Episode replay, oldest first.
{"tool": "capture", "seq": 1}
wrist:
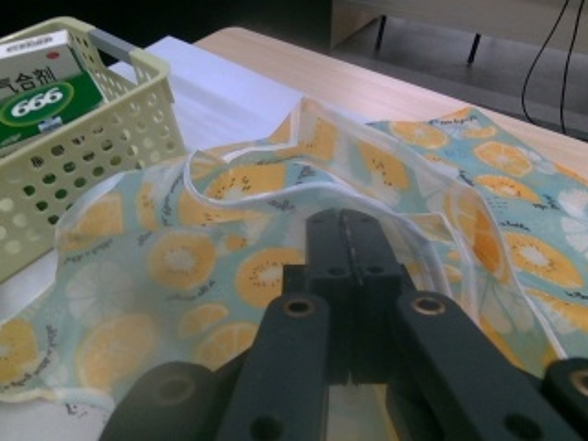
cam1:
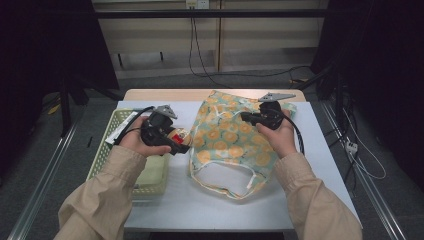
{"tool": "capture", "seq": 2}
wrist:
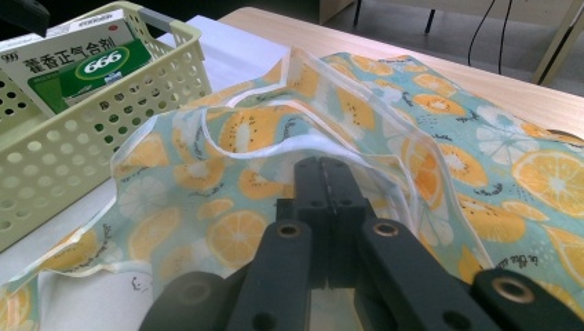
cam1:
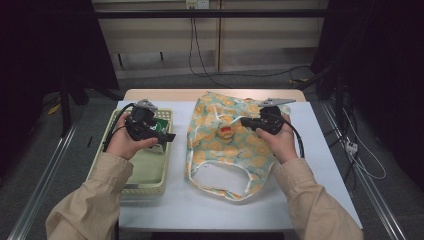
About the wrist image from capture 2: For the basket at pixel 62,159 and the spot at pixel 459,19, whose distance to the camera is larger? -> The spot at pixel 459,19, it's more distant.
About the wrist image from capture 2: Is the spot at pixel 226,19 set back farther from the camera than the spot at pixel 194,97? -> yes
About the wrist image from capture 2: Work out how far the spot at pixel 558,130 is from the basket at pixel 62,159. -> They're about 44.5 cm apart.
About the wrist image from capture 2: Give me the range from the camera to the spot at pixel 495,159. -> Approximately 21.7 cm.
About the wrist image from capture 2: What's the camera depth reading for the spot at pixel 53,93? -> Looks like 34.3 cm.
